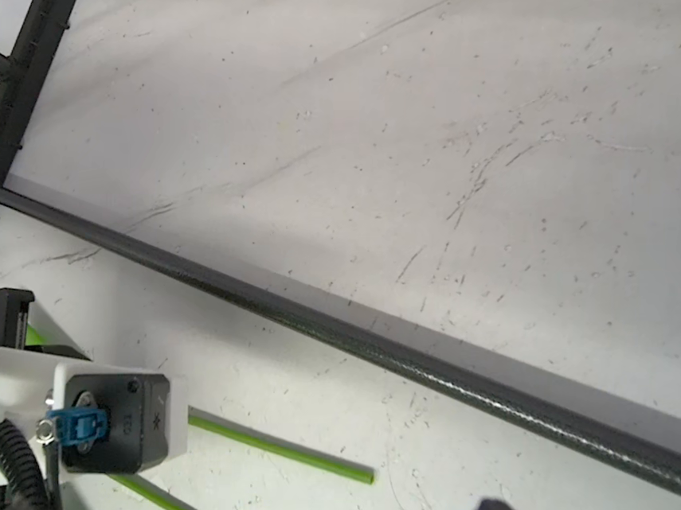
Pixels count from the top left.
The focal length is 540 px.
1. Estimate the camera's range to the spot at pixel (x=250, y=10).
0.346 m
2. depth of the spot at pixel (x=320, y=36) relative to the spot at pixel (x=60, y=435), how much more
0.157 m
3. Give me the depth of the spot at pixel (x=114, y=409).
0.183 m
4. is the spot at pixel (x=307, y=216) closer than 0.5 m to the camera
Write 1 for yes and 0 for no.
1
